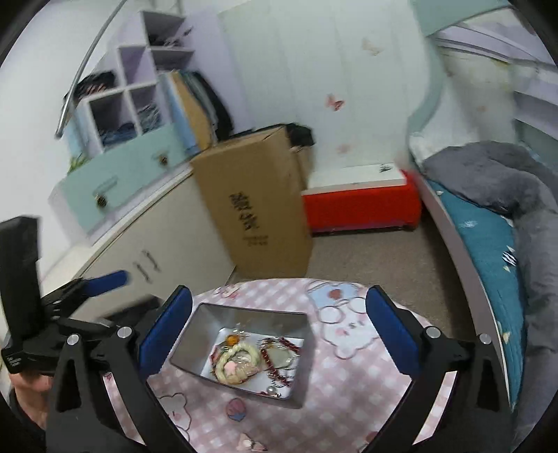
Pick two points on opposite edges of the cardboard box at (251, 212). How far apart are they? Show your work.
Real size ~ 50.4 cm
Endpoints: (215, 223), (301, 198)
Apparent size = sqrt((301 - 215)**2 + (223 - 198)**2) = 90 px
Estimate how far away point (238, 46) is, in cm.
112.0
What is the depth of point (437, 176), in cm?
92.4
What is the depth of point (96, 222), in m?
0.626
